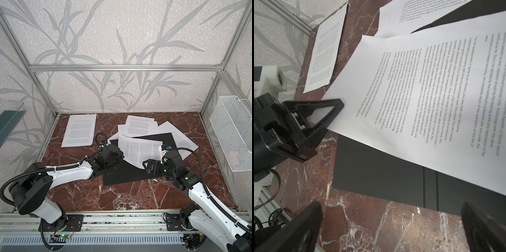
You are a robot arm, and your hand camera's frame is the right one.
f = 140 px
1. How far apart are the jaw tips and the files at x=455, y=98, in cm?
17.6
